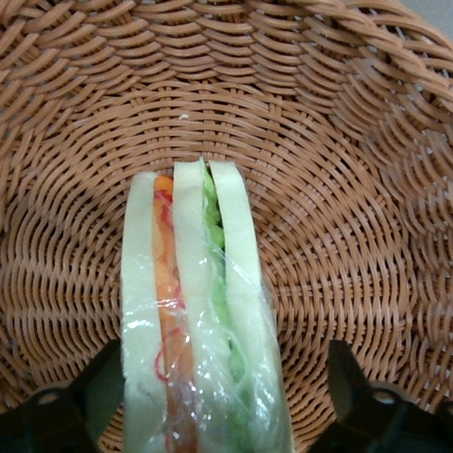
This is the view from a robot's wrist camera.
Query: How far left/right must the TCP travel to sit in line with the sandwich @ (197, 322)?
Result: Left 0.3 in
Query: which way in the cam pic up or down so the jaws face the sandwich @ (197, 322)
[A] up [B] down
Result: A
